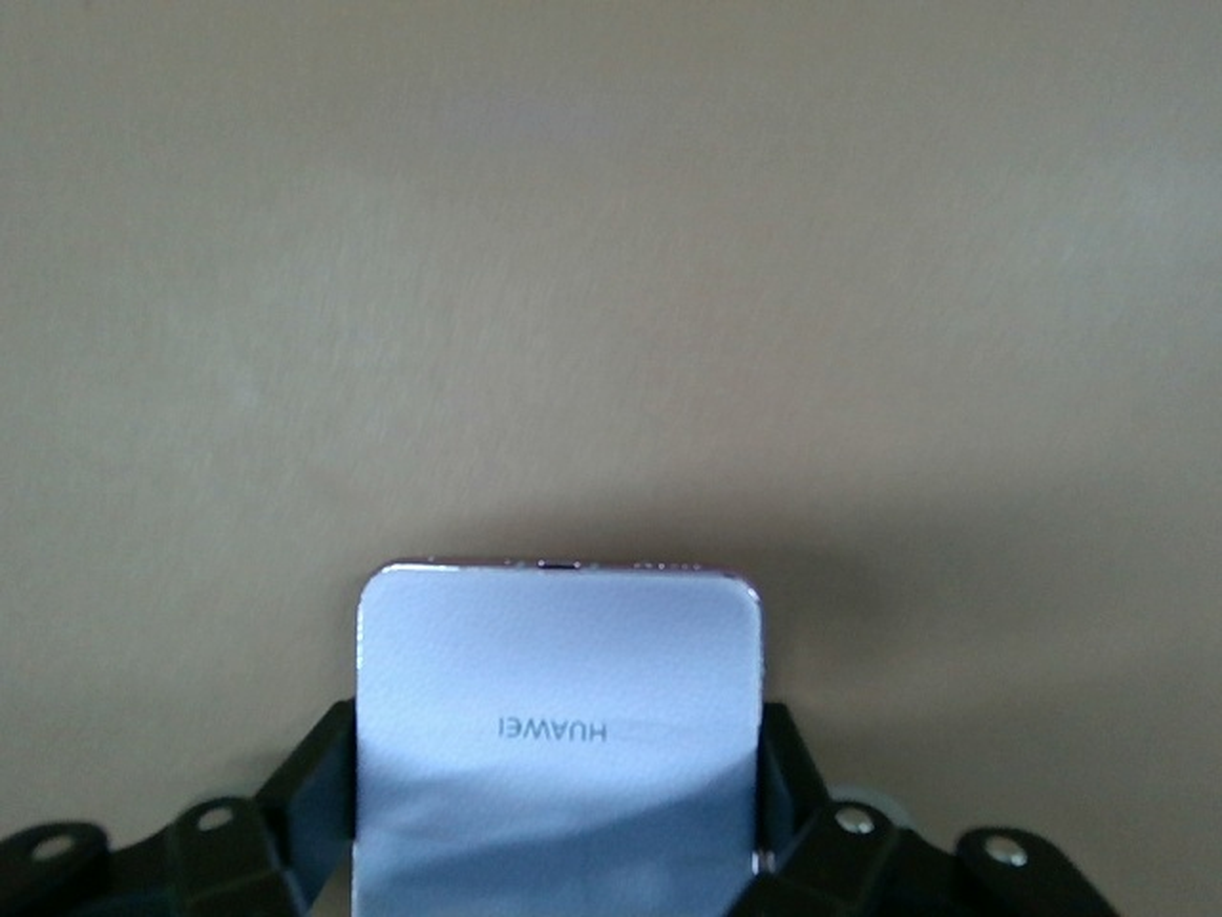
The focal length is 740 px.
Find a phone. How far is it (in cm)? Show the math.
Pixel: (558, 715)
Edge pixels: (358, 737), (757, 743)
Size in the image = √((757 - 358)² + (743 - 737)²) = 399 px
True size ≈ 7.1 cm
Distance = focal length · true size / size in the image = 740 · 7.1 / 399 = 13.2 cm
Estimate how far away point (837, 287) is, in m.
0.16
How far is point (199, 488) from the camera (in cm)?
15.0
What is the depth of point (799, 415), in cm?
15.5
